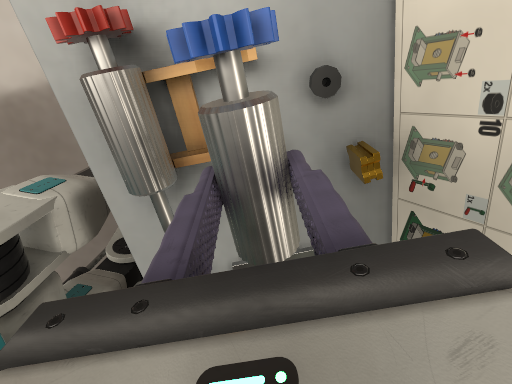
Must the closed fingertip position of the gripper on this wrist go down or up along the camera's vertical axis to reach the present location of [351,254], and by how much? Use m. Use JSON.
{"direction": "down", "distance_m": 0.031}

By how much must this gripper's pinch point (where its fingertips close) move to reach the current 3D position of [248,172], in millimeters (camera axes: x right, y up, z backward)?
(-3, -3, 44)

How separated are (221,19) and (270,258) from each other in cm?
14.3

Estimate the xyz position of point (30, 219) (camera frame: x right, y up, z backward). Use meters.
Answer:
(-0.332, -0.041, -0.407)

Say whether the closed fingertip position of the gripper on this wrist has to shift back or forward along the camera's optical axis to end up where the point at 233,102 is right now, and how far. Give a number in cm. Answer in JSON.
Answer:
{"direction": "back", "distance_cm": 5.4}

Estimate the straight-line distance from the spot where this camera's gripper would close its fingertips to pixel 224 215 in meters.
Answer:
0.15

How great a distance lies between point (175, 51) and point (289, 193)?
106mm

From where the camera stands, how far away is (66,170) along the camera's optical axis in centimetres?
113.6

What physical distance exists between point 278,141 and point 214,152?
3.9 centimetres

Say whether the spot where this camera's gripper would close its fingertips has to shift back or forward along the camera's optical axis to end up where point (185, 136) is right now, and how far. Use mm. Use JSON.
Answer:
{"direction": "forward", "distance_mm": 87}

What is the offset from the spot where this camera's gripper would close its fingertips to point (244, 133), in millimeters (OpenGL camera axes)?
(-5, 18, 55)

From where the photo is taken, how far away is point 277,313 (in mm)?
63

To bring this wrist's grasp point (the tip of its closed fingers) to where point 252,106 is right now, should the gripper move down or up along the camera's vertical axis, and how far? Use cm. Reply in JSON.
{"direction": "up", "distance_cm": 3.2}

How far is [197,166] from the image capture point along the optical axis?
1.043 ft

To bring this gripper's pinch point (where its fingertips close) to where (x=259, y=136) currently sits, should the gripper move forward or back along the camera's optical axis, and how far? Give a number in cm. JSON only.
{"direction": "back", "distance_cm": 5.2}

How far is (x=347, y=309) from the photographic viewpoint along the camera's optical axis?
0.06 metres

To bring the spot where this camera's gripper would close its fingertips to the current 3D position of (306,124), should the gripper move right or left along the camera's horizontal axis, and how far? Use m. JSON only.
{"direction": "right", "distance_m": 0.056}

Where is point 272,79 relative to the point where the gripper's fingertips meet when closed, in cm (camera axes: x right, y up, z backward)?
(1.8, 10.0, -7.2)

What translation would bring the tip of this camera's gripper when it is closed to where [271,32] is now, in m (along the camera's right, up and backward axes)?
(0.009, 0.066, 0.068)

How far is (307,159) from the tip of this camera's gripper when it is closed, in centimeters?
12.7
